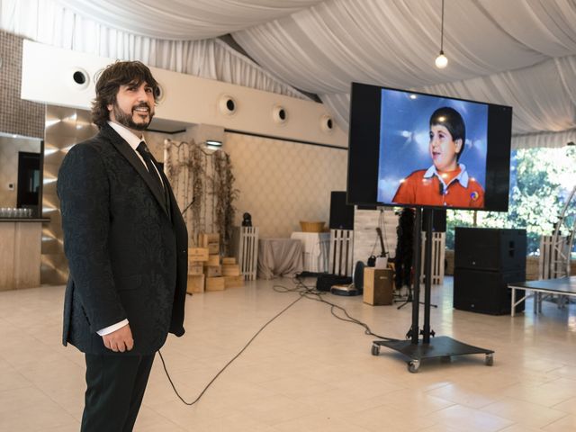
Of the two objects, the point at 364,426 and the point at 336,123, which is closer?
the point at 364,426

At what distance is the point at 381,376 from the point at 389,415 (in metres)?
0.79

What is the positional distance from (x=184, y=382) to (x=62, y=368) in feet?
3.22

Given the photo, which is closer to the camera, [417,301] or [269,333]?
[417,301]

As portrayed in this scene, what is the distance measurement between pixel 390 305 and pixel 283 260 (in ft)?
10.6

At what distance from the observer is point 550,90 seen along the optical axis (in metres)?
8.49

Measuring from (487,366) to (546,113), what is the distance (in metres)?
6.43

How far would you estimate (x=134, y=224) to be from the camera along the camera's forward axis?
1698mm

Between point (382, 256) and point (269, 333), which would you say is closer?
point (269, 333)

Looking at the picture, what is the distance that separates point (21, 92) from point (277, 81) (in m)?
4.86

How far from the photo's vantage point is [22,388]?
3426mm

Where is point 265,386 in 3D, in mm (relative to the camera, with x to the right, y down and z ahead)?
(-151, 1165, 3613)

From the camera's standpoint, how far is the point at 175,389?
11.4 feet

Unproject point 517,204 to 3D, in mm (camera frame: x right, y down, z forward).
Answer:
(4971, -244, 11477)

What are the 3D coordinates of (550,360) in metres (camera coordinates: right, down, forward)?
(2.26, 1.24, 4.55)

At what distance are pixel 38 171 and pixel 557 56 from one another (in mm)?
8101

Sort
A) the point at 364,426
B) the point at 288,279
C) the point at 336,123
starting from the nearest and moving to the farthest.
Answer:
the point at 364,426 < the point at 288,279 < the point at 336,123

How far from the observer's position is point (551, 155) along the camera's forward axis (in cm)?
1110

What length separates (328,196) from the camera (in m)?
11.7

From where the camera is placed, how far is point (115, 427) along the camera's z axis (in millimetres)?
1714

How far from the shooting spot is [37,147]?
8.53m

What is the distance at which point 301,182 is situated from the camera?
1116cm

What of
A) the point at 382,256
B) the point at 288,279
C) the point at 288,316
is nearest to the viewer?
the point at 288,316
